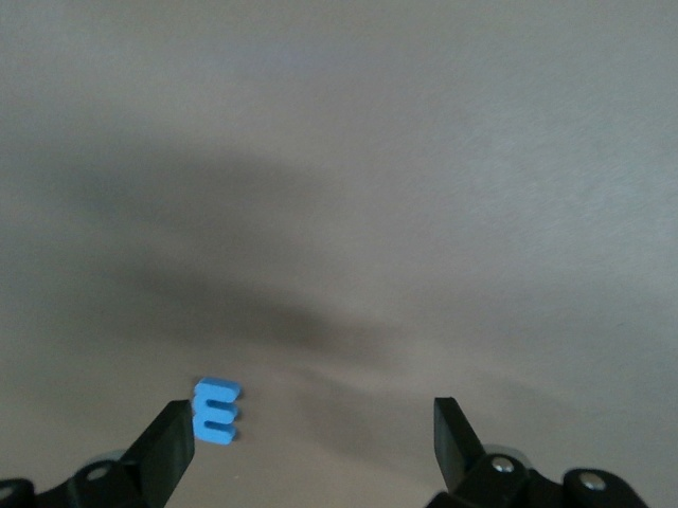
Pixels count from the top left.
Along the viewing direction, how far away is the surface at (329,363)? 229 mm
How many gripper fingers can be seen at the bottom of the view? Two fingers
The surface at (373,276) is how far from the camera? 218 mm
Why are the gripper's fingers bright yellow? The gripper's fingers aren't yellow; they are black.
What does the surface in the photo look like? It is a plain, smooth greyish-beige surface with soft shadows across it.
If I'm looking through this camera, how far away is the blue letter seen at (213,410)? 230 mm
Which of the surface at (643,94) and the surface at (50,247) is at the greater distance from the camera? the surface at (50,247)
